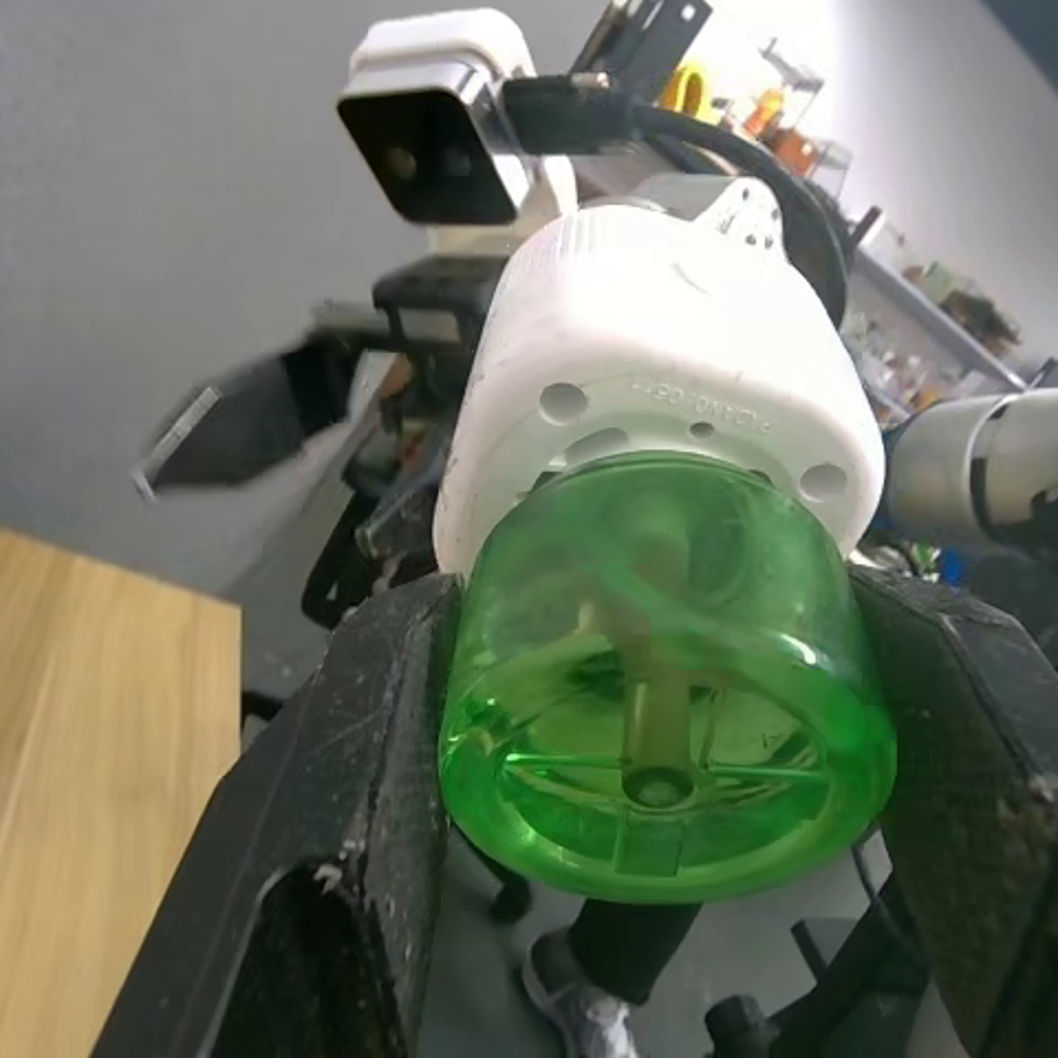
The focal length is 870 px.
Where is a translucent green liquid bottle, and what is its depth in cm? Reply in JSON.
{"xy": [671, 737], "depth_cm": 8.2}
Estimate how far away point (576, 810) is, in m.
0.09
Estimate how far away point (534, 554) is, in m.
0.09
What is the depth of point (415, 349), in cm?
22.3
